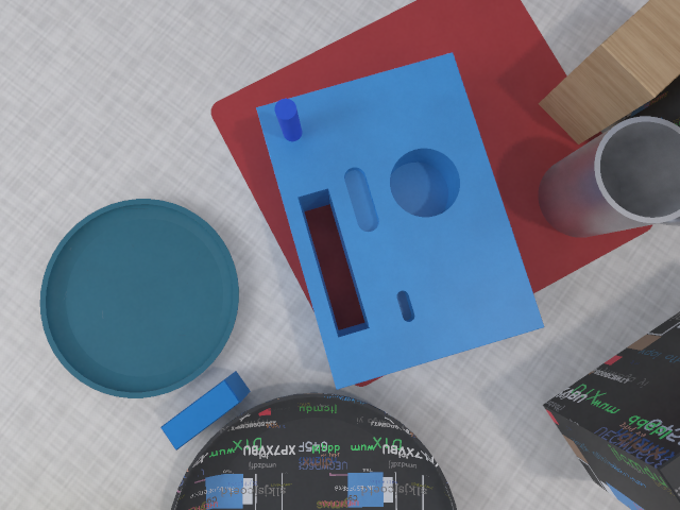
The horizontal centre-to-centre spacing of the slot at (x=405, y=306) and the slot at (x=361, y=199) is 8.0 cm.
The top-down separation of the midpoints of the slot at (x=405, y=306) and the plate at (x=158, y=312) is 20.3 cm.
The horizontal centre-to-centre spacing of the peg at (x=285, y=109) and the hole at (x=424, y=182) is 10.0 cm.
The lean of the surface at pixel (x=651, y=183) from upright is 1 degree.
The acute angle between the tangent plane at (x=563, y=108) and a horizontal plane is 90 degrees.
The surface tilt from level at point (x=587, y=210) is 89 degrees.
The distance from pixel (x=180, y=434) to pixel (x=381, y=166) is 23.7 cm.
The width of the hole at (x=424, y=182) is 5.0 cm.
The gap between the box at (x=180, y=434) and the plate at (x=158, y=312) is 1.4 cm.
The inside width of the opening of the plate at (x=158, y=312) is 14.7 cm.
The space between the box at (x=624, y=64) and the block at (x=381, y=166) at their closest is 7.8 cm.
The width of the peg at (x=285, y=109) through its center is 1.4 cm.
